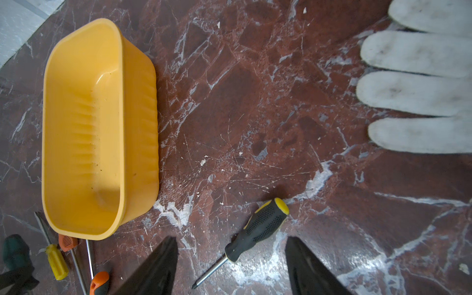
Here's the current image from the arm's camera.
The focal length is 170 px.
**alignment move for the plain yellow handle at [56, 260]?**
321 mm to the left and 221 mm down should do it.

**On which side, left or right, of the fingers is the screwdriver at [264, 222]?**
The screwdriver at [264, 222]? right.

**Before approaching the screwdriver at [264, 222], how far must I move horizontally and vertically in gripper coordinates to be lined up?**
In the end effector's frame, pointing the fingers straight at the screwdriver at [264, 222] calls for a shift of 32 mm to the right and 44 mm down.

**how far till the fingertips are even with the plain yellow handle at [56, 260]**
Around 122 mm to go.

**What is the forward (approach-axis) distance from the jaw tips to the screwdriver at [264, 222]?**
Roughly 52 mm.

